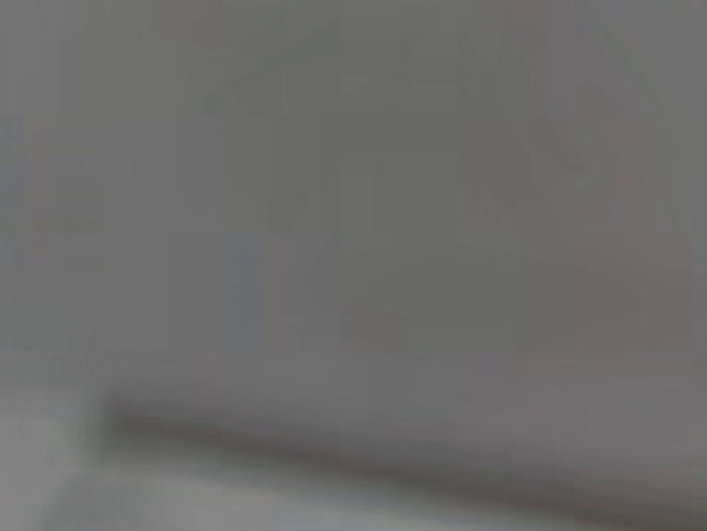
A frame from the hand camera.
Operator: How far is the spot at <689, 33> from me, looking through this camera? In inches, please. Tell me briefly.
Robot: Estimated at 11.0 inches.
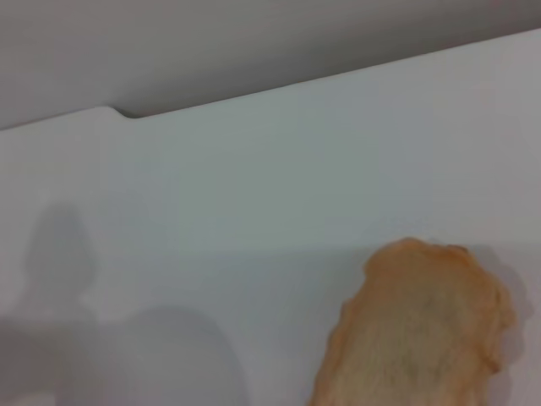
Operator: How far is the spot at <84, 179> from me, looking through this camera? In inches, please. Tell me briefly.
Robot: Estimated at 17.0 inches.
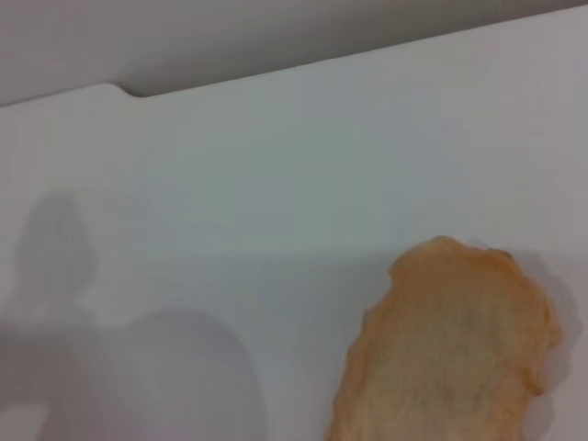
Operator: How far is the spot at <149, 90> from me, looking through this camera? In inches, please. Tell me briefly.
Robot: Estimated at 17.3 inches.
